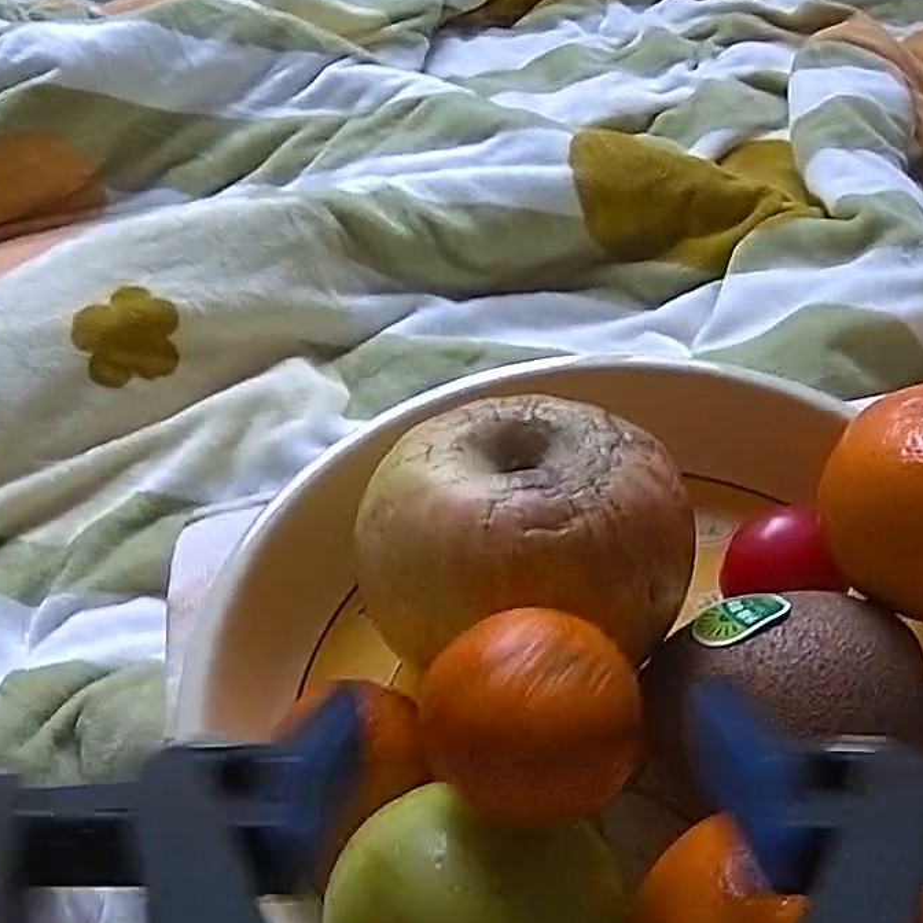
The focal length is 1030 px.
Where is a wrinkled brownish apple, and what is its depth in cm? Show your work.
Position in the image: (519, 526)
Opposite edges: (354, 543), (694, 521)
Span in the image = sqrt((694 - 354)^2 + (543 - 521)^2) = 341 px
Physical span: about 6.8 cm
Distance from the camera = focal length * physical span / span in the image = 1030 * 6.8 / 341 = 20.5 cm
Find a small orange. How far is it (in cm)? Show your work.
Position in the image: (530, 716)
Opposite edges: (416, 722), (641, 713)
Span in the image = sqrt((641 - 416)^2 + (722 - 713)^2) = 225 px
Physical span: about 3.4 cm
Distance from the camera = focal length * physical span / span in the image = 1030 * 3.4 / 225 = 15.6 cm
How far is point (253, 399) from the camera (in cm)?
55.9
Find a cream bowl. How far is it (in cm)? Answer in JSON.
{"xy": [258, 552], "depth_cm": 22.3}
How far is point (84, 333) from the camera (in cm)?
54.7
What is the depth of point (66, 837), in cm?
8.7
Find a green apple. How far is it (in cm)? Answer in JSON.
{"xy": [474, 883], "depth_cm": 15.5}
